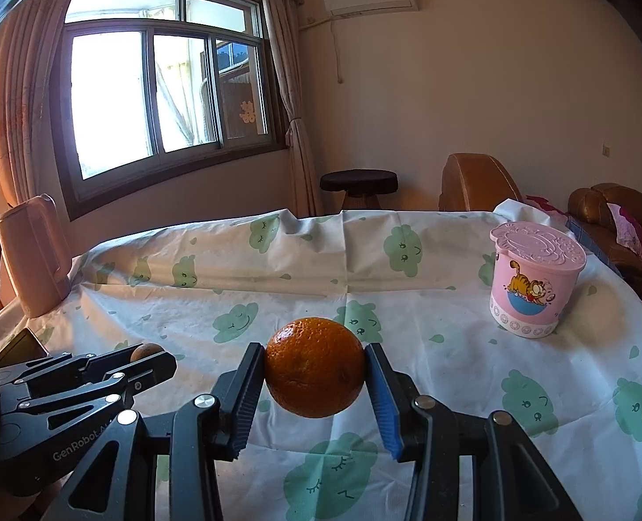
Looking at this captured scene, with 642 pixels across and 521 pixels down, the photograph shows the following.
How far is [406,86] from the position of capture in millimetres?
1855

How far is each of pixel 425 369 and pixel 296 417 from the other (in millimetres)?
104

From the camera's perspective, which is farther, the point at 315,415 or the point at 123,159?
the point at 123,159

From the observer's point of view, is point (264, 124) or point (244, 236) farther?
point (264, 124)

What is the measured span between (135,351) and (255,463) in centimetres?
10.9

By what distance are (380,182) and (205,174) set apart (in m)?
1.184

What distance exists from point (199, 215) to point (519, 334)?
5.407ft

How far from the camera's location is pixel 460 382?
0.168 m

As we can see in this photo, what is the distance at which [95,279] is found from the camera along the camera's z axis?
0.358m

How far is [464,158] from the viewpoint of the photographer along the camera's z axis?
1155 mm

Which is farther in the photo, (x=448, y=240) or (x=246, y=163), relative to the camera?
(x=246, y=163)

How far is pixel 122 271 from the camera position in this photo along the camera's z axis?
0.362 m

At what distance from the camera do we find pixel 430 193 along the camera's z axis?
7.204 ft

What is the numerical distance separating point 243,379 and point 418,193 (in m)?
2.422

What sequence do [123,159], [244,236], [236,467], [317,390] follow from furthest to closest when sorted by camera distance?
1. [123,159]
2. [244,236]
3. [236,467]
4. [317,390]

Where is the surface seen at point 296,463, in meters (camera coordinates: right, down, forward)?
(-0.014, 0.120, 0.126)

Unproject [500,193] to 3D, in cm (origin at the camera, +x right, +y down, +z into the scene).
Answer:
(75.3, -29.4, 93.3)

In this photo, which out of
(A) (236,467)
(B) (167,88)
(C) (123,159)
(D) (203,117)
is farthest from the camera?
(D) (203,117)

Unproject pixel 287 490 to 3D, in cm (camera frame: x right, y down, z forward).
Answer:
(-1.8, 12.8, 11.0)

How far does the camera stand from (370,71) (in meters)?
1.910

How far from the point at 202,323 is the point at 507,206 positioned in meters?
0.441

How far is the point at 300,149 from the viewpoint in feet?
7.134

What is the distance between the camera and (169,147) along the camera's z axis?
134.0 cm
